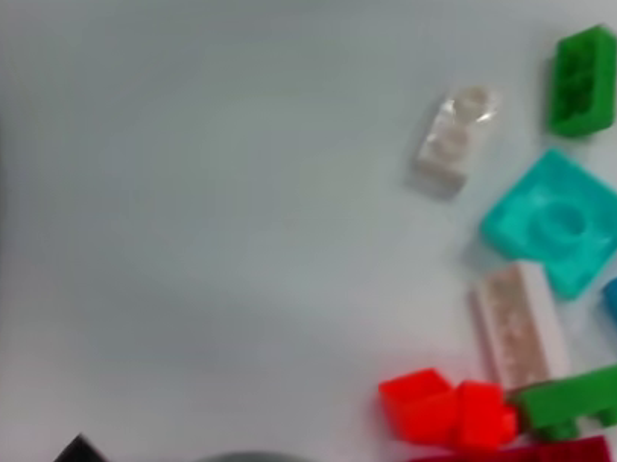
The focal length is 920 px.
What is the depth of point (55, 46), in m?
0.303
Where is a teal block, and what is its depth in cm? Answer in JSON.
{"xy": [563, 221], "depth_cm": 25.7}
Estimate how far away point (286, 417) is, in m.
0.244
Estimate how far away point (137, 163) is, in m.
0.281
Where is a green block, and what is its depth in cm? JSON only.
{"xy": [582, 79], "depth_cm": 27.4}
